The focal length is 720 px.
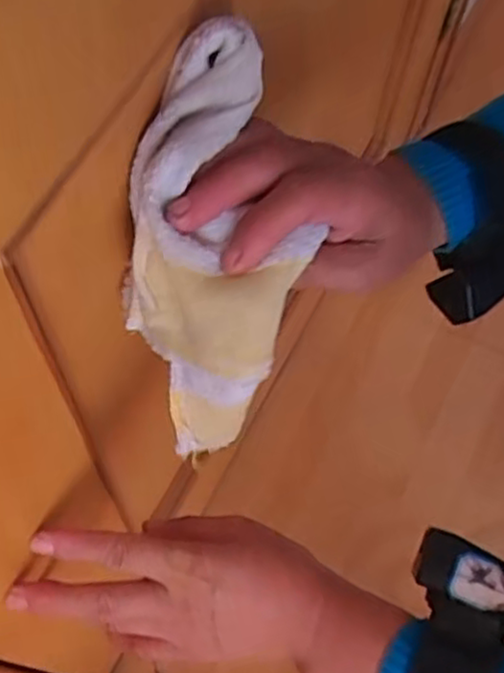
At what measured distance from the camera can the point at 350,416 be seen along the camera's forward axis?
0.895m

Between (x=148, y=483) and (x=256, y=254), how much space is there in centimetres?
39.0

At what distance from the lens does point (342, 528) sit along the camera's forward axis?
2.704 ft

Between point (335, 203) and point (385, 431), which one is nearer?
point (335, 203)

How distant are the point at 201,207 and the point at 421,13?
1.928 ft

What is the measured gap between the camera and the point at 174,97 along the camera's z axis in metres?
0.313

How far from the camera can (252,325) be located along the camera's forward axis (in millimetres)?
316

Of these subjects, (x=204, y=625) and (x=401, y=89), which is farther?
(x=401, y=89)

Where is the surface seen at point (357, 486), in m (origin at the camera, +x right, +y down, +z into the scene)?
(0.126, 0.180, 0.860)

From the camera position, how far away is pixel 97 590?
353mm

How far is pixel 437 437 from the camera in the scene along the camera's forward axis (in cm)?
90.3

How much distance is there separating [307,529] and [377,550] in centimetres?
8.1

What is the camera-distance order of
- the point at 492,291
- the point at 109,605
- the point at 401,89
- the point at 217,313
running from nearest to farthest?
1. the point at 217,313
2. the point at 109,605
3. the point at 492,291
4. the point at 401,89

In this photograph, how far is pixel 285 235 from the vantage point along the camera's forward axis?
1.047ft

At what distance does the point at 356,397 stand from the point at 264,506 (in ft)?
0.604

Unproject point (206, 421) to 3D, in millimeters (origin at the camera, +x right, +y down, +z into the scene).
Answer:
(-24, 44, 367)

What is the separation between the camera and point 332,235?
35.3cm

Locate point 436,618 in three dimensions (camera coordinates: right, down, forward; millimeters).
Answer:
(94, 144, 364)

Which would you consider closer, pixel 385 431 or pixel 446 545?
pixel 446 545

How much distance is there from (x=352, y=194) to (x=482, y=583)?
0.198 meters

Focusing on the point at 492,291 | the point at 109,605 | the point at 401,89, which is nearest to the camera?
the point at 109,605

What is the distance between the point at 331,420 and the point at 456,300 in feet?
1.534

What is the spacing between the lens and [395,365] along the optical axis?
928 millimetres
